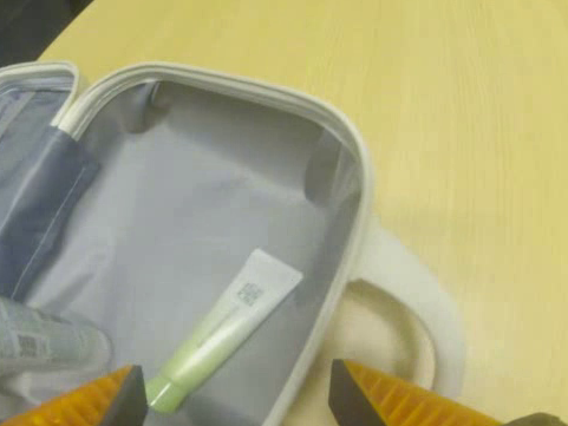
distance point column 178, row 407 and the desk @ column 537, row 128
35.3 centimeters

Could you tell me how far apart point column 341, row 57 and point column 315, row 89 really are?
5.0 centimeters

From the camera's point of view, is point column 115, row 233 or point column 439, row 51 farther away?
point column 439, row 51

